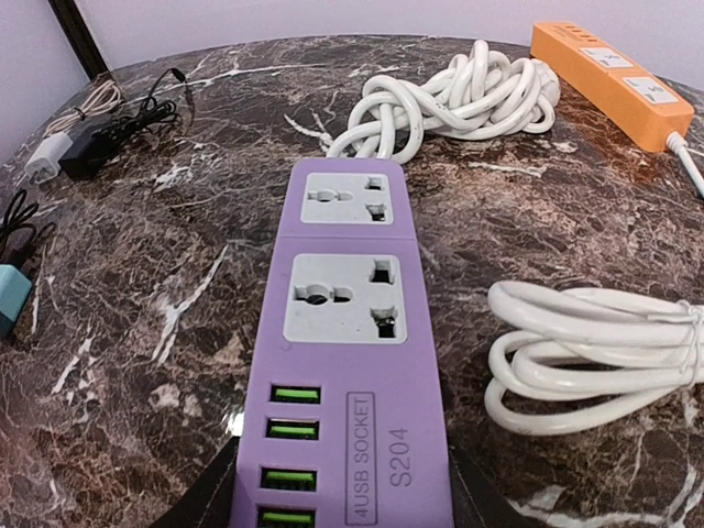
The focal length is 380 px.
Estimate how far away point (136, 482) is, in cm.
12.3
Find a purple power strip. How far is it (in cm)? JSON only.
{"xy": [377, 457], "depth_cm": 7.3}
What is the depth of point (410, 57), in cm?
29.2
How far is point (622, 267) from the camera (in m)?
0.14
